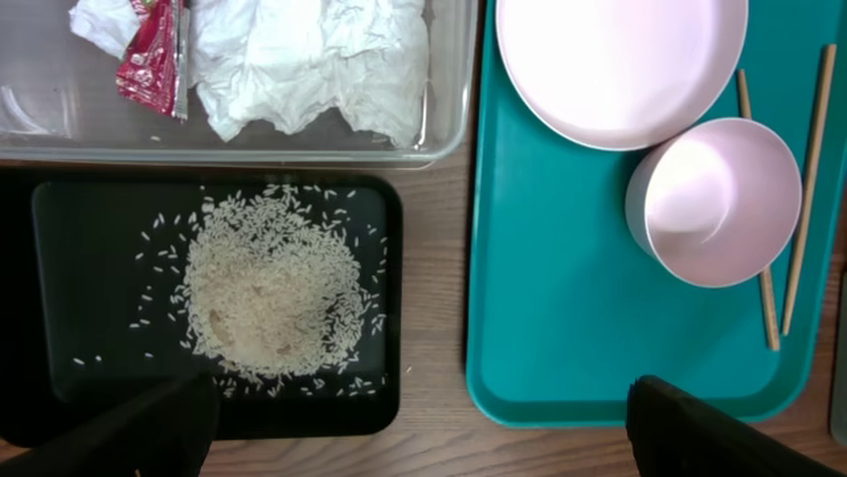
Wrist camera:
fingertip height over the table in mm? The tips are 239 millimeters up.
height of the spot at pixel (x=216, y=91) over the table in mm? It's 26 millimeters up.
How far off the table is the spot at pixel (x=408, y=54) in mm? It's 17 millimeters up.
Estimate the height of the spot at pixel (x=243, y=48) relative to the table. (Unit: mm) Its height is 32 millimeters.
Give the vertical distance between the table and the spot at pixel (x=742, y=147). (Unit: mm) Its height is 22 millimeters.
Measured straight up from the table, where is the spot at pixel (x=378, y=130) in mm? It's 21 millimeters up.
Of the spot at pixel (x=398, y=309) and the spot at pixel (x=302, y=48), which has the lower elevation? It's the spot at pixel (x=398, y=309).
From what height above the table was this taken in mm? The camera is at 327 millimeters.
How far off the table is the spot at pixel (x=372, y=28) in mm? It's 28 millimeters up.
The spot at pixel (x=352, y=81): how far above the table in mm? Its height is 19 millimeters.
